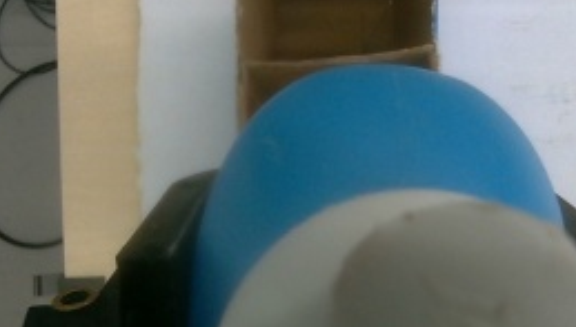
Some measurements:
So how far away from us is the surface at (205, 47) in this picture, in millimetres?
The camera is 426 mm from the surface at (205, 47).
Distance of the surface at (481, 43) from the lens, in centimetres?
The depth is 39.5 cm.
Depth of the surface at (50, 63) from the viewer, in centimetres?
Depth: 113.5 cm.
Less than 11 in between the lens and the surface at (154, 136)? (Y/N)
N.
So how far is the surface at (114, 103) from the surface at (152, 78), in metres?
Close to 0.044 m.
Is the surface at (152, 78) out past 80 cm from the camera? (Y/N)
N.
